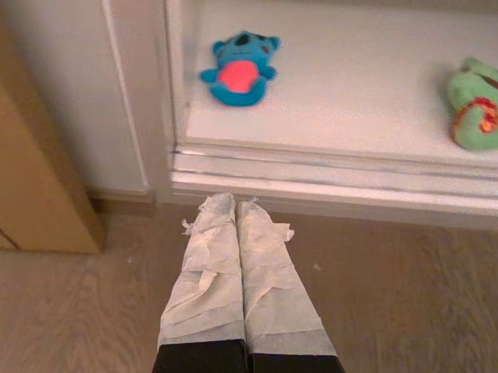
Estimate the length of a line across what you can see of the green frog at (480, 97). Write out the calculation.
True span ≈ 17.1 cm
Edges: (479, 61), (483, 150)
Span in the image = √((483 − 479)² + (150 − 61)²) = 89 px
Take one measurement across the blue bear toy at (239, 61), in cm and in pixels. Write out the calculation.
True span ≈ 15.2 cm
Edges: (232, 105), (245, 31)
Span in the image = √((245 − 232)² + (105 − 31)²) = 75 px
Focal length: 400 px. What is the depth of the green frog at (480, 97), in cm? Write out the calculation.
Depth = focal length × true span / span in the image = 400 × 17.1 / 89 = 76.9 cm
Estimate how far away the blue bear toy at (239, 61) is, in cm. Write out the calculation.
Depth = focal length × true span / span in the image = 400 × 15.2 / 75 = 81.1 cm
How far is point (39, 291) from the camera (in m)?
0.72
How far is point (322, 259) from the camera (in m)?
0.74
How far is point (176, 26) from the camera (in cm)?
55.4
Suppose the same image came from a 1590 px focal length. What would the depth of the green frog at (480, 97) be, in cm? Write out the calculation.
Depth = focal length × true span / span in the image = 1590 × 17.1 / 89 = 305.5 cm
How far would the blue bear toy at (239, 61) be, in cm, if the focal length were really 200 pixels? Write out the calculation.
Depth = focal length × true span / span in the image = 200 × 15.2 / 75 = 40.5 cm
